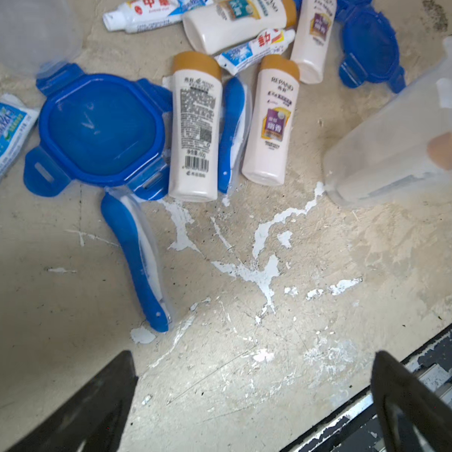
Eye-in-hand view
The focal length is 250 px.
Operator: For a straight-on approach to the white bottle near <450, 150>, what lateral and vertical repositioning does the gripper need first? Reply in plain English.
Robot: 11.9 cm to the right and 5.6 cm up in the gripper's own frame.
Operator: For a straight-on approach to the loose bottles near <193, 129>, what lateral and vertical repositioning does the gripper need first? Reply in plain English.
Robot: 4.7 cm to the left and 6.0 cm up in the gripper's own frame.
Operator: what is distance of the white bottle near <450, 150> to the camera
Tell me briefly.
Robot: Close to 15.3 cm.
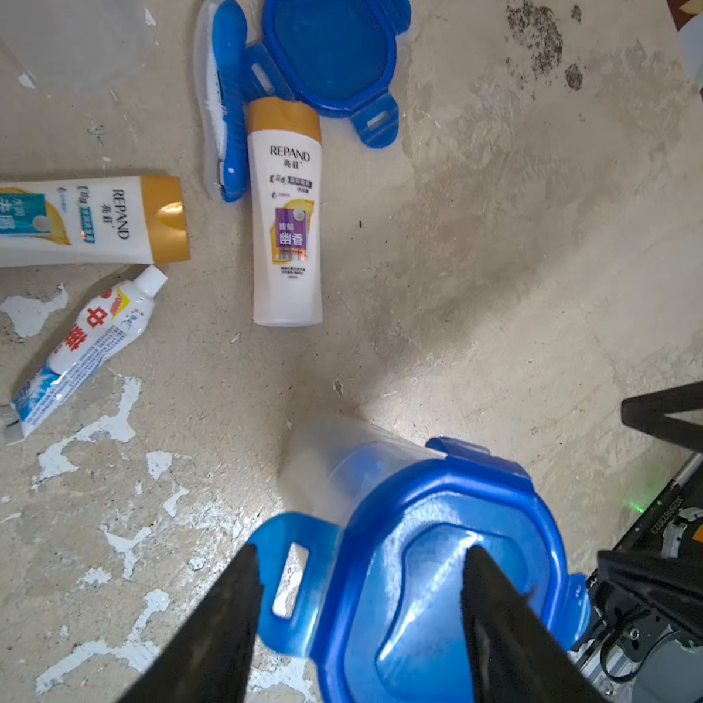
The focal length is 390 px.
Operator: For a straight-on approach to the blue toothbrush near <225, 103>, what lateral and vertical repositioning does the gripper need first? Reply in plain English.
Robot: 7.6 cm to the left and 10.2 cm up in the gripper's own frame.
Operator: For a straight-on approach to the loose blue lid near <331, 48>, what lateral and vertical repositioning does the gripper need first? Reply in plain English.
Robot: 1.9 cm to the left and 13.3 cm up in the gripper's own frame.
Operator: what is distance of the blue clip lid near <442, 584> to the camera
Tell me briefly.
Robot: Close to 12.0 cm.
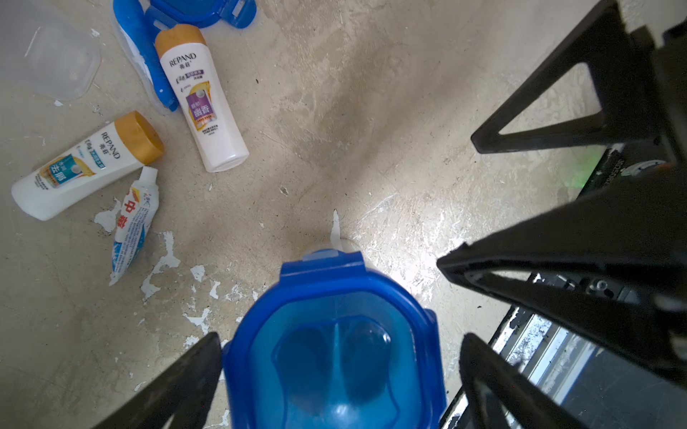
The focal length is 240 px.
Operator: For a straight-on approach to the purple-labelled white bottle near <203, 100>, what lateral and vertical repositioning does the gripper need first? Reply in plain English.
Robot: 11.8 cm to the left and 7.5 cm up in the gripper's own frame.
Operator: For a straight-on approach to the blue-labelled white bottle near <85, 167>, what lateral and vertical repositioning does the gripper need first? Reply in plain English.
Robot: 21.9 cm to the left and 2.7 cm up in the gripper's own frame.
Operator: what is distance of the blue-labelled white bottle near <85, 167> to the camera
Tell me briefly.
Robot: Close to 20.6 cm.
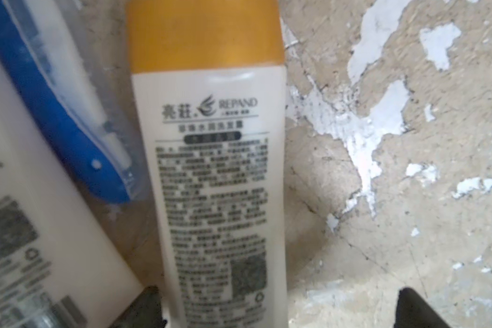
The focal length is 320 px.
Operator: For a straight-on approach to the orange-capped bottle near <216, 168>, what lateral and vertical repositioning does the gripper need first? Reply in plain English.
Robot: 1.6 cm to the left and 4.2 cm up in the gripper's own frame.
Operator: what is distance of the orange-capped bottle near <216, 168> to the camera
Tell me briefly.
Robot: Close to 8.3 cm.
